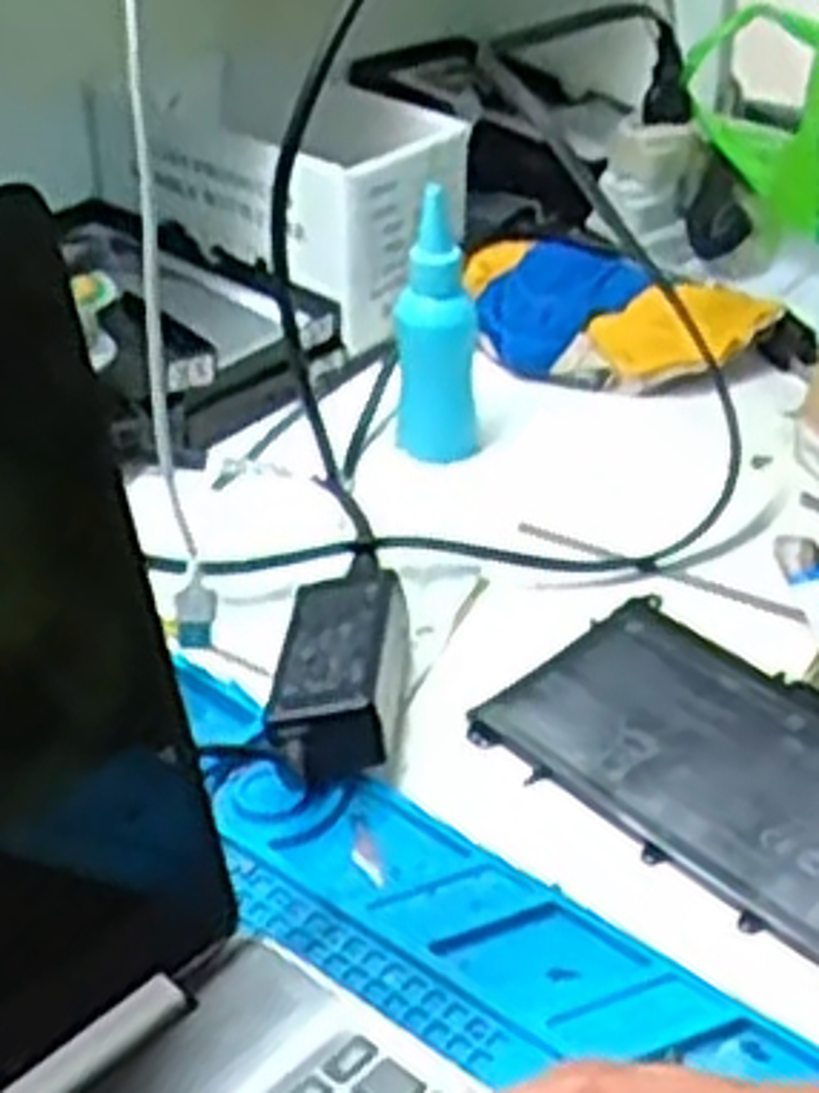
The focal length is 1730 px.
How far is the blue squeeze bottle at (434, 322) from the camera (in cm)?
75.8
